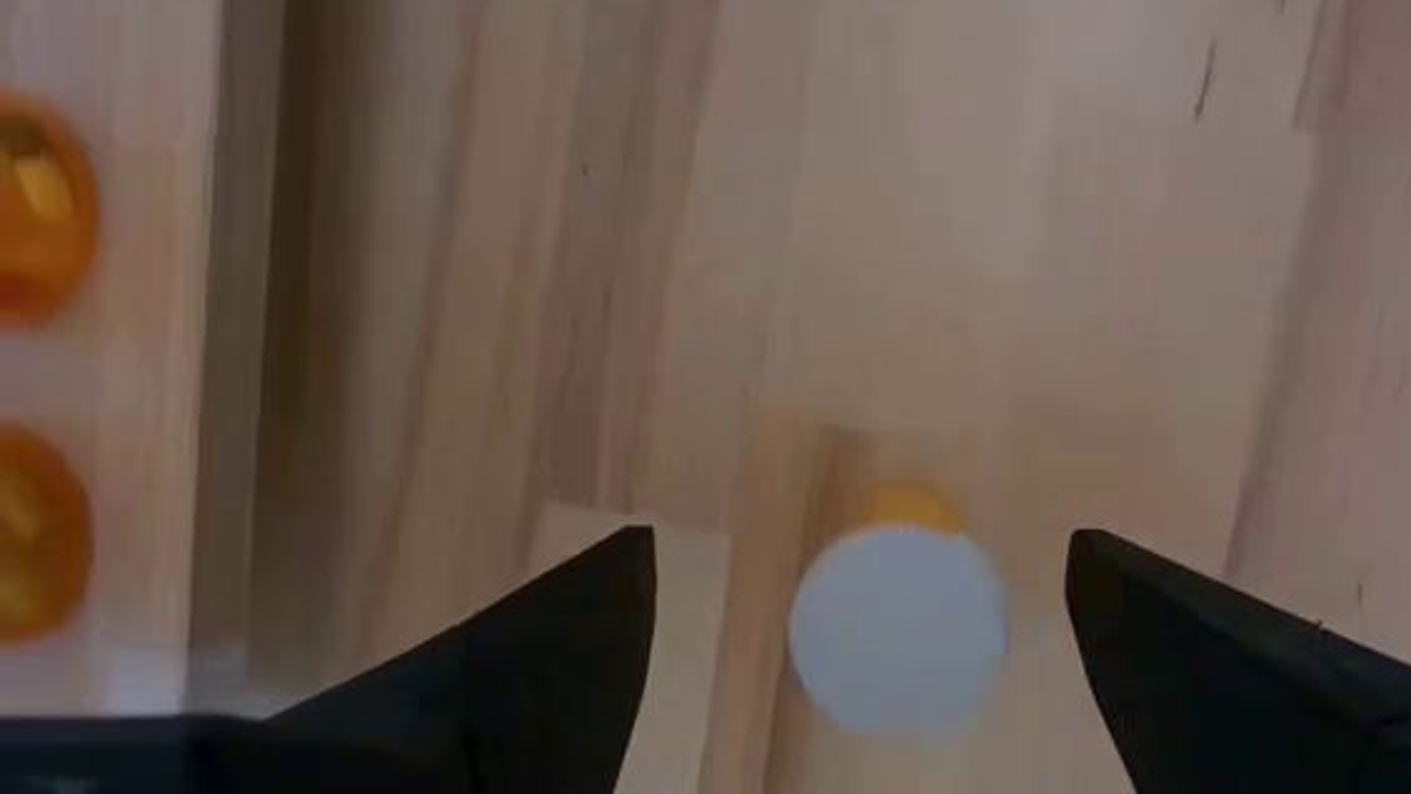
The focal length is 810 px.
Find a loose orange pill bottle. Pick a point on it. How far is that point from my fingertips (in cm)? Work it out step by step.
Where the fingertips would meet: at (880, 574), depth ≈ 11.0 cm
Loose orange pill bottle: at (902, 630), depth ≈ 10.3 cm
Ahead = object depth - fingertip depth = 10.3 - 11.0 = -0.7 cm
Right of the fingertips ≈ 0.2 cm
Down from the fingertips ≈ 0.6 cm
Straight-line distance = sqrt(ahead^2 + right^2 + down^2) = sqrt((-0.7)^2 + 0.2^2 + 0.6^2) = 0.9 cm
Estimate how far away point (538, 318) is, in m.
0.168
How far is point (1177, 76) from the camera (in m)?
0.148
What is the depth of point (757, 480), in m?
0.165
